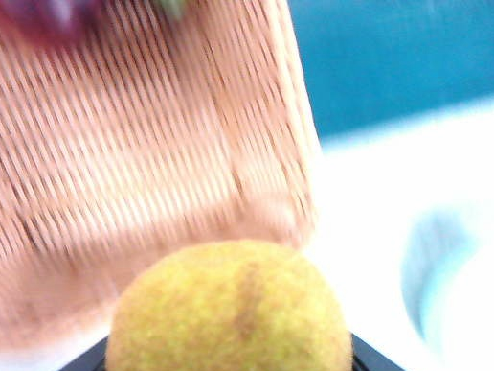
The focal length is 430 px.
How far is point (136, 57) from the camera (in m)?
0.256
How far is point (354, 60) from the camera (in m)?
0.295
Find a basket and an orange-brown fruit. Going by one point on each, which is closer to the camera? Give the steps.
Basket: pixel (107, 182), depth ≈ 26.2 cm
Orange-brown fruit: pixel (229, 354), depth ≈ 8.0 cm
Compare the depths: 8.0 < 26.2
Closer to the camera: orange-brown fruit
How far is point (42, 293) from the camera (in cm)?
23.3
